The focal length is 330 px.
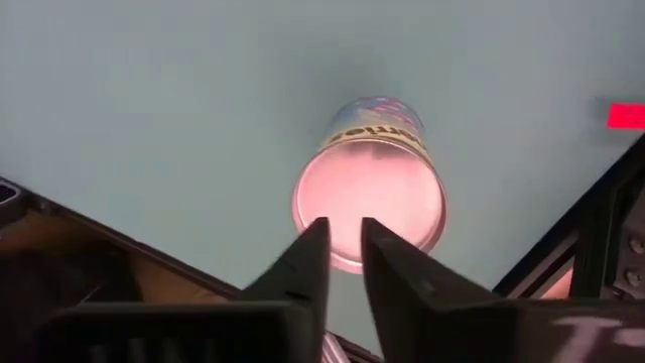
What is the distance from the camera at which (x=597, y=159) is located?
0.665 ft

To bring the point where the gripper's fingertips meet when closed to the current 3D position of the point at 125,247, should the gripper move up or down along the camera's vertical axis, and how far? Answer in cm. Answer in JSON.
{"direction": "down", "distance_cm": 5.3}

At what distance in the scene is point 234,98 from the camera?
24.0 cm

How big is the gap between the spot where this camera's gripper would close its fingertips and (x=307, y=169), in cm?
4.4

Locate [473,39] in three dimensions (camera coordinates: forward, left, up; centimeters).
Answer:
(19.1, -9.0, 8.1)

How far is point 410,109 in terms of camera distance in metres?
0.21

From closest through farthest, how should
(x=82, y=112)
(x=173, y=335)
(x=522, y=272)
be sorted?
(x=173, y=335) → (x=522, y=272) → (x=82, y=112)

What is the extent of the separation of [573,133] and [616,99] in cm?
2.7

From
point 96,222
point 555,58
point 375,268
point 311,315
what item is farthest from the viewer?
point 96,222

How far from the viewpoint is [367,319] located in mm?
303

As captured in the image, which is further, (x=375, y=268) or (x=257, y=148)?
(x=257, y=148)

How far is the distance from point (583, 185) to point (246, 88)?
236mm

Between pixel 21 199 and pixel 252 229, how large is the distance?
24.4cm

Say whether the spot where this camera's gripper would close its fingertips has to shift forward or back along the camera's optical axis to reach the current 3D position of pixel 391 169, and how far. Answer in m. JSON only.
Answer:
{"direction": "forward", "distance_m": 0.030}

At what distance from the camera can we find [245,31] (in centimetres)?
21.8

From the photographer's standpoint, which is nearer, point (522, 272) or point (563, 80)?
point (563, 80)

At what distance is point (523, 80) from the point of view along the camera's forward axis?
194mm

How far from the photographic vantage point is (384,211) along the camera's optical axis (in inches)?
5.79

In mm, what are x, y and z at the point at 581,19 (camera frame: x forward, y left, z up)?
(176, -142, 86)

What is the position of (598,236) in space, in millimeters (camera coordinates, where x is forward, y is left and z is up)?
(197, -169, -36)

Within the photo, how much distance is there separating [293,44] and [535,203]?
0.644 ft

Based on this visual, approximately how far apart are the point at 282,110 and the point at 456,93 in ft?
0.38

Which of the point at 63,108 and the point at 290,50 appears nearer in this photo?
the point at 290,50

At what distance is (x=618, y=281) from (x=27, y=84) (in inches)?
17.55

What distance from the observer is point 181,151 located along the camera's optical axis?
27.0 centimetres

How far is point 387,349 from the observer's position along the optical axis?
78 millimetres

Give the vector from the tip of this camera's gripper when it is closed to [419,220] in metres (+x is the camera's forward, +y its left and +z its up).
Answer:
(0.038, -0.034, -0.001)
